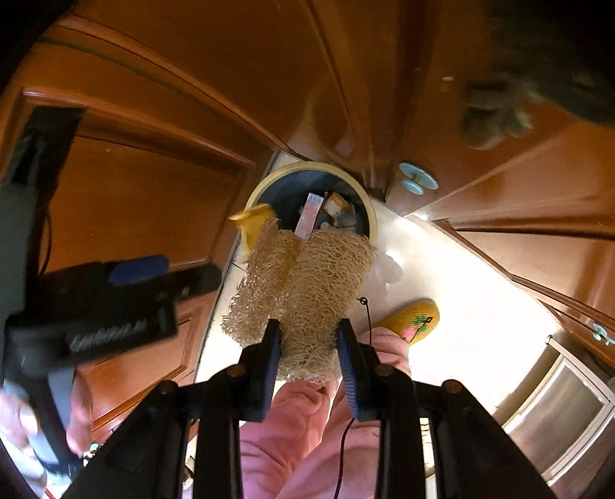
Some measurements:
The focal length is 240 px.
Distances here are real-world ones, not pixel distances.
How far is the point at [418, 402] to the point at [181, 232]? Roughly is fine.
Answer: 19 inches
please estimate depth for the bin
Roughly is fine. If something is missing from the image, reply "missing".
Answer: 14 inches
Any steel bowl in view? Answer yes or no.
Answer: no
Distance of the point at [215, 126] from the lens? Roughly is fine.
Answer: 13 inches
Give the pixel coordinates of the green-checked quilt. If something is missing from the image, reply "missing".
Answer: missing
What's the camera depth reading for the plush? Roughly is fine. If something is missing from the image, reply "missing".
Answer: missing
